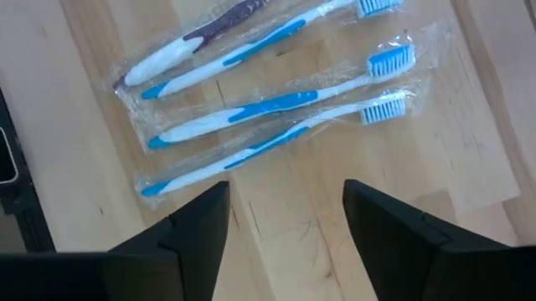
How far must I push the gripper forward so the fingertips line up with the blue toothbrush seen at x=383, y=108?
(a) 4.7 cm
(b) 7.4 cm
b
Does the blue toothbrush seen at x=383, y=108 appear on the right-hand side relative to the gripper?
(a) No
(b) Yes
b
